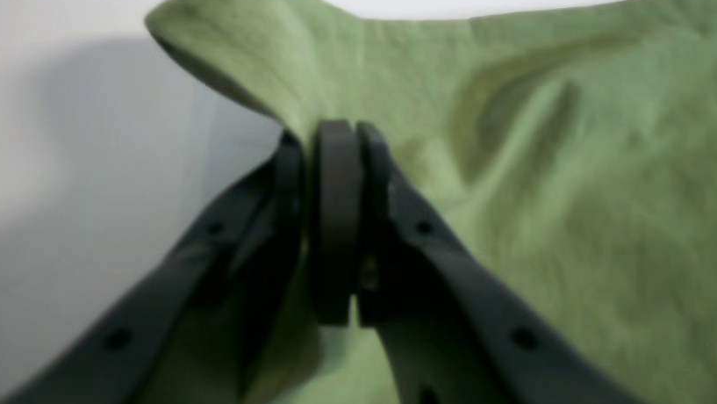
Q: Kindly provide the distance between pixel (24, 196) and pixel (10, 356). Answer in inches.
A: 2.1 in
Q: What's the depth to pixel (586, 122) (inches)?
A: 7.0 in
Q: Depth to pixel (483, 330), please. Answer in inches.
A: 2.5 in
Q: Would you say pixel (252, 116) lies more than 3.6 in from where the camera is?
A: yes
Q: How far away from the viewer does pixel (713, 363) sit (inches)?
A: 6.7 in
